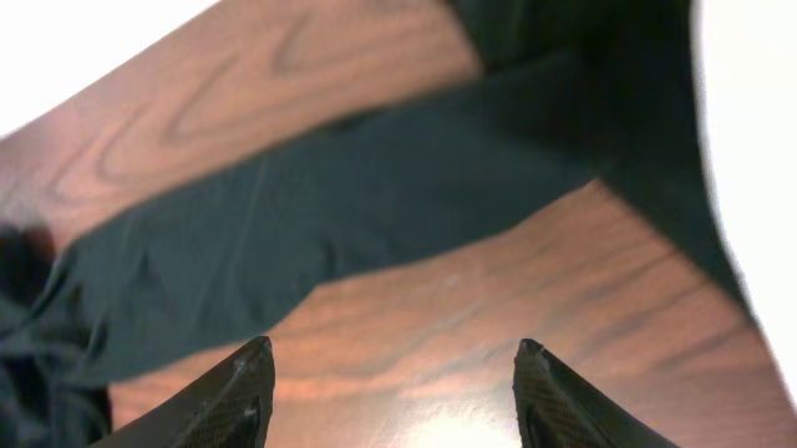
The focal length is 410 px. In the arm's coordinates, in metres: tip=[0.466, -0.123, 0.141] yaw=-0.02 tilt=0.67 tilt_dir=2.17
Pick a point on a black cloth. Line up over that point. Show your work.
Black cloth: pixel (419, 176)
Spot straight below the gripper: (506, 309)
Error right in the picture ≈ -0.053 m
Error up in the picture ≈ 0.081 m
Picture right, in the arm's axes = (cos(yaw), sin(yaw)) = (cos(-0.02), sin(-0.02)) = (1.000, -0.020)
Picture up, in the arm's axes = (-sin(yaw), cos(yaw)) = (0.020, 1.000)
Move = error right · picture right + error up · picture up = -0.053 · (1.000, -0.020) + 0.081 · (0.020, 1.000) = (-0.051, 0.082) m
Goal = tip + move = (0.466, -0.123) + (-0.051, 0.082) = (0.415, -0.041) m
Distance to move = √((-0.051)² + 0.082²) = 0.097 m
Lined up before the move (within 0.02 m)? 0.097 ≥ 0.02, so no
